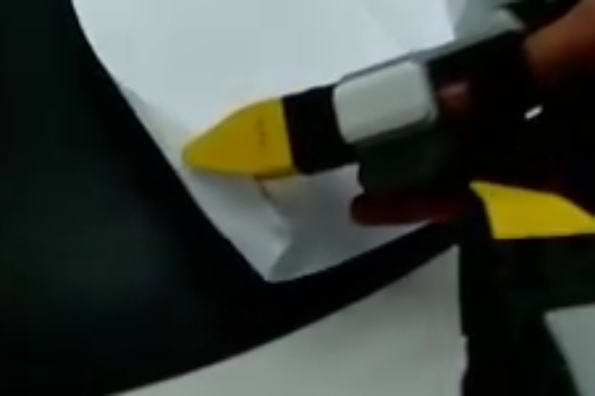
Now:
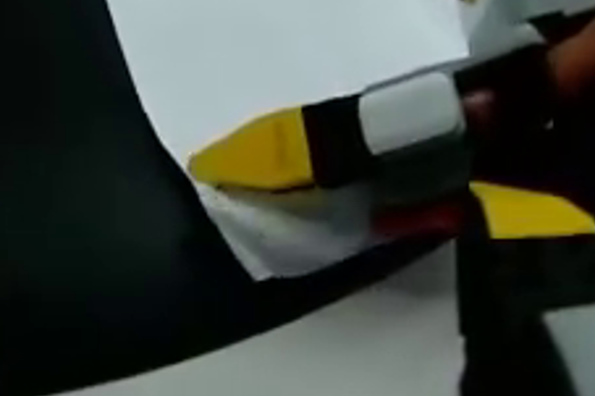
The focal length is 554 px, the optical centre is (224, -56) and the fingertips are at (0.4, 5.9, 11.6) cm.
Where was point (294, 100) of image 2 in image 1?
[274, 93]
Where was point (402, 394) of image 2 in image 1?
out of view
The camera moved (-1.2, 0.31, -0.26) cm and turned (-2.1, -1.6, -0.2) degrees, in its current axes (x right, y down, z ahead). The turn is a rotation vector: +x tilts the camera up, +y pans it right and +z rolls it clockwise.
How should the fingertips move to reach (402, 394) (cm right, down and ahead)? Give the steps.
Same point in image 1: out of view, so can't triangulate
Estimated depth ~ 15.2 cm
Right of the camera ~ 6.9 cm
Down from the camera ~ 17.4 cm
From the fingertips = (right, down, depth) - fingertips = (6.9, 17.4, 15.2) - (0.4, 5.9, 11.6) = (6.5, 11.5, 3.6) cm
If I closed now, would that point be between the fingertips? no
